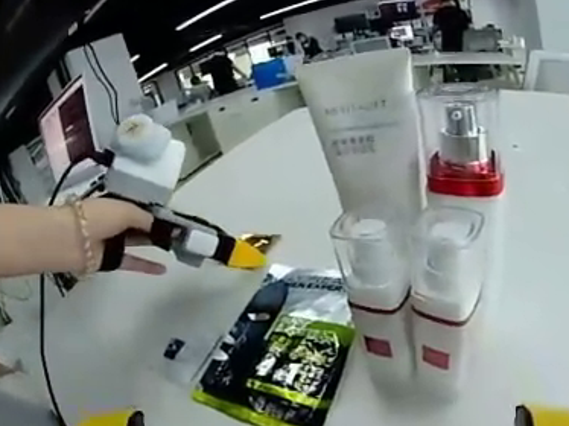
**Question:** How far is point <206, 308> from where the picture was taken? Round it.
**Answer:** Point <206, 308> lies at roughly 32cm from the camera.

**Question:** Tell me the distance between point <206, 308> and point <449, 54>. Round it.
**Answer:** A straight line from point <206, 308> to point <449, 54> would be 317cm long.

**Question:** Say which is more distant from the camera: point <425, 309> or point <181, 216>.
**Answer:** Between point <181, 216> and point <425, 309>, the one that lies farther from the camera is point <181, 216>.

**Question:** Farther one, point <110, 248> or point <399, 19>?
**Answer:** Between point <110, 248> and point <399, 19>, the one lying at greater depth is point <399, 19>.

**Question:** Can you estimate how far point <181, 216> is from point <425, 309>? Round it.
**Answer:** The straight-line distance between point <425, 309> and point <181, 216> is 25cm.

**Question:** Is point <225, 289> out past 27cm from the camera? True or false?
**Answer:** true

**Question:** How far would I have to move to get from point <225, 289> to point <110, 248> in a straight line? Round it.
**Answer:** Taking depth into account, point <225, 289> and point <110, 248> are 13cm apart.

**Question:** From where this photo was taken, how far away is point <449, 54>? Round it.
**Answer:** The distance from the camera to point <449, 54> is 251cm.

